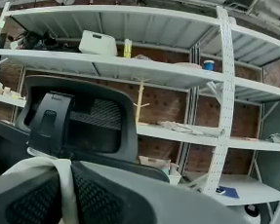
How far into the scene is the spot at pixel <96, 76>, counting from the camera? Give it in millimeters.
1510 millimeters
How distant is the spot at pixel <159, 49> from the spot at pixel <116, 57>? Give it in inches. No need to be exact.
32 inches
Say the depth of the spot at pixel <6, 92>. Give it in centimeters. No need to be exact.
87 centimeters
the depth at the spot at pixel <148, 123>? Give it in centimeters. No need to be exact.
163 centimeters
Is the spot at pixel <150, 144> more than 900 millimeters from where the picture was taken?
yes
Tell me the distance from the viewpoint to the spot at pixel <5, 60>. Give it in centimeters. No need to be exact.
98 centimeters
